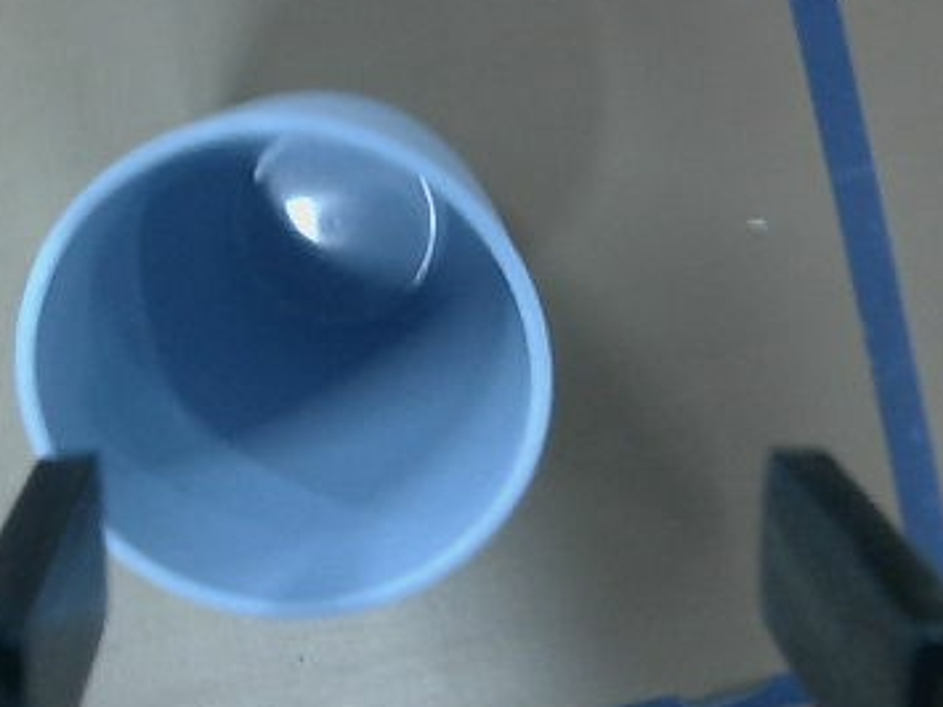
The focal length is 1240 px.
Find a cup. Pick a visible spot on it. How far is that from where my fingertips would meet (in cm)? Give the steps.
Where the fingertips would meet: at (432, 490), depth ≈ 15.9 cm
Cup: at (282, 320), depth ≈ 27.8 cm
Forward = object depth − fingertip depth = 27.8 − 15.9 = 11.9 cm
Right of the fingertips ≈ -2.5 cm
Down from the fingertips ≈ -0.9 cm
Total distance = √(forward² + right² + down²) = √(11.9² + (-2.5)² + (-0.9)²) = 12.2 cm
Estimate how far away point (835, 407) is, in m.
0.281
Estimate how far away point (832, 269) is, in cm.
27.4
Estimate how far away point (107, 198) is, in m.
0.197
